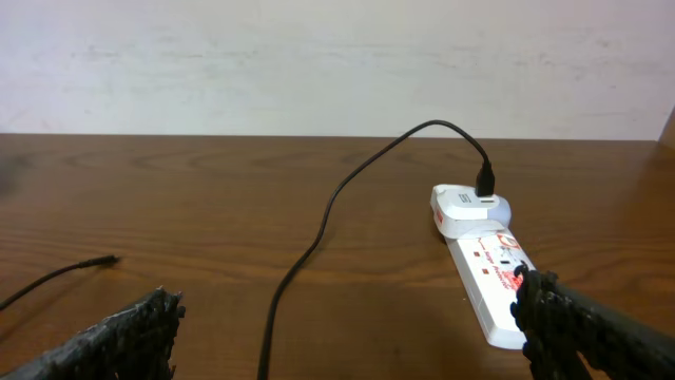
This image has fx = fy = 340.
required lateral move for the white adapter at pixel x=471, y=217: right
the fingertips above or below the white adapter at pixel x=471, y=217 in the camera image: below
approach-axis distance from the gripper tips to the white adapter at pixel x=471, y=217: 21.3 cm
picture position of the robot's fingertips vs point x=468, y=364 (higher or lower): higher
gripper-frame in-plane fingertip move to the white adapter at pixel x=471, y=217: right 12.9 cm, then down 8.9 cm
